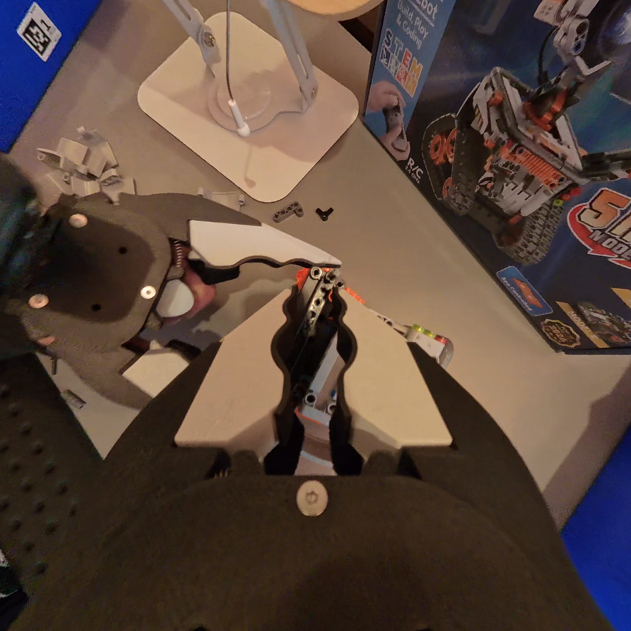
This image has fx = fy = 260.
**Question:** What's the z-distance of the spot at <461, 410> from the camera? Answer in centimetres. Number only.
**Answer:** 7.1

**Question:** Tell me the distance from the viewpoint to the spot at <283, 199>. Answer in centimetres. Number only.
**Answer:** 29.1

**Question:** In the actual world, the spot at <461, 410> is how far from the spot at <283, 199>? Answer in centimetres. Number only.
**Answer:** 27.8

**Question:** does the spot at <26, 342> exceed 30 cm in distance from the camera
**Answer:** No

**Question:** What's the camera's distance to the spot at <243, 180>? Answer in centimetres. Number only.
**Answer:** 29.3

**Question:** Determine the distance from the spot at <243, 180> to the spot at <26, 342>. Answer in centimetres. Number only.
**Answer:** 23.7

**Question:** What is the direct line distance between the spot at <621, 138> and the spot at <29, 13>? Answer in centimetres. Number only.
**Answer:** 53.2

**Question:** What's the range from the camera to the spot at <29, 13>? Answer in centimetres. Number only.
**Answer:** 28.0

